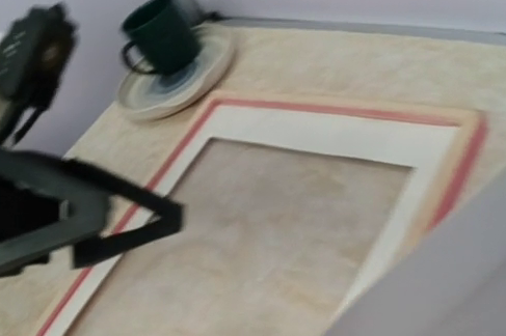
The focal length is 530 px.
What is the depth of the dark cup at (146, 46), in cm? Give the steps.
Physical span ~ 10.6 cm
Edges: (123, 60), (188, 21)
Span in the image = sqrt((188 - 123)**2 + (60 - 21)**2) = 76 px
Distance from the camera = focal length * physical span / span in the image = 530 * 10.6 / 76 = 73.9 cm
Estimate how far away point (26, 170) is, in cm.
20.5
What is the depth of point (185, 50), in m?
0.714
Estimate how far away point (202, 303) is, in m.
0.463
